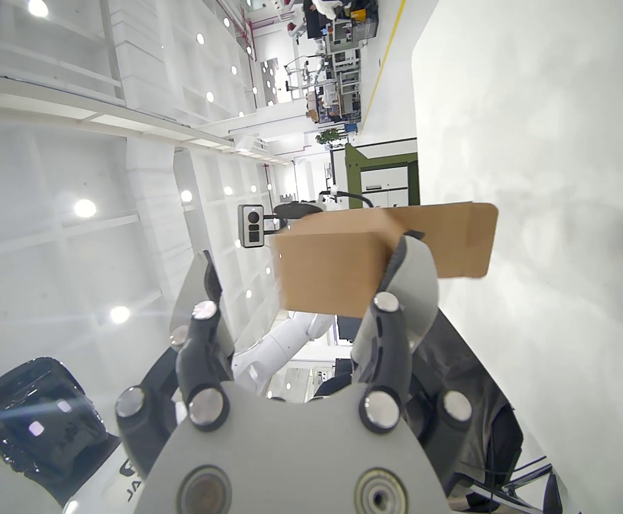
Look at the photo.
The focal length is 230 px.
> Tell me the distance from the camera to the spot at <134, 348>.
About 12.8 ft
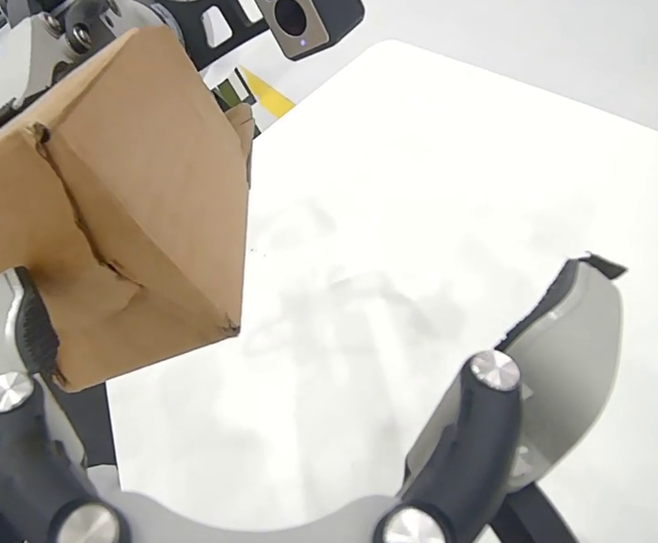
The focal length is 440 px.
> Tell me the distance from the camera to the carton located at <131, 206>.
About 0.4 ft
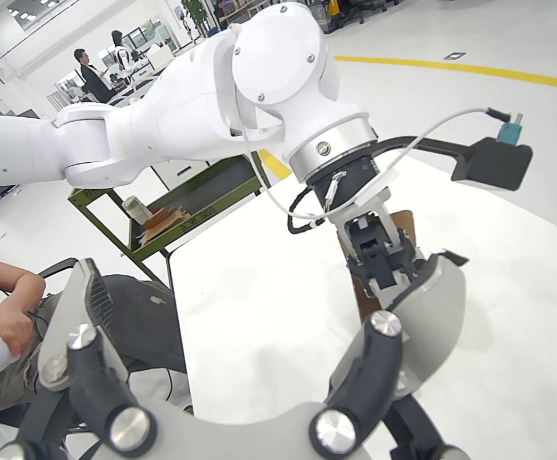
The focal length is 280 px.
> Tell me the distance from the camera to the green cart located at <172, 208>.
About 3.6 ft
